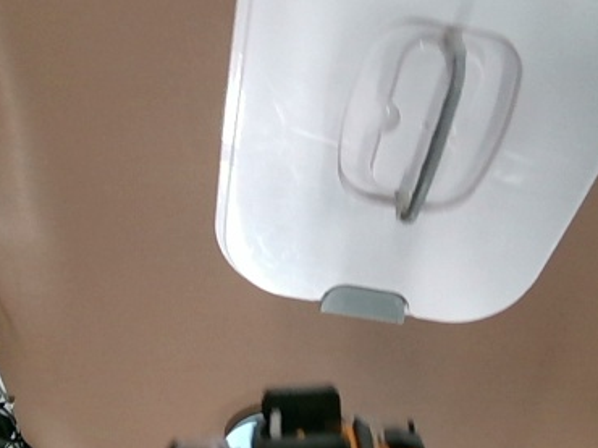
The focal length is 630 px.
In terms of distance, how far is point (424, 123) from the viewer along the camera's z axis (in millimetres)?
379

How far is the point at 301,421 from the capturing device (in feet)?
0.778

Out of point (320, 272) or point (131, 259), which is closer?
point (320, 272)

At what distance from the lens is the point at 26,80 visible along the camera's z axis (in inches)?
21.35

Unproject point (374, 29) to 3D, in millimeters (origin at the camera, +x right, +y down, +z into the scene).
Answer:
(41, -105, 344)

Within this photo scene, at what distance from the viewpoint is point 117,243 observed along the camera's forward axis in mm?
650

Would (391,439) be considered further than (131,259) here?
No

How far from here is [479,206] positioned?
16.28 inches

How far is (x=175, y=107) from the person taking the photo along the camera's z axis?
1.810ft

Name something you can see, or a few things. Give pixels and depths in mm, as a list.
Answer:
- box [463,83]: 327 mm

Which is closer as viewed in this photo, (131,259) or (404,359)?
(131,259)

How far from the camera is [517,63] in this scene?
353 millimetres

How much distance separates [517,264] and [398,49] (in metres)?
0.184

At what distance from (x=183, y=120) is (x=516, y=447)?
0.622 m

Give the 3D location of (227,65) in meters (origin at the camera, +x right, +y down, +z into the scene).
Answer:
(-0.060, -0.132, 0.526)

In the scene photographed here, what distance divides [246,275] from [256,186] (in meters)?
0.078

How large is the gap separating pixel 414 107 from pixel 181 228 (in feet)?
1.083

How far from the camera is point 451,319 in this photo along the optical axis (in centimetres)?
47.1
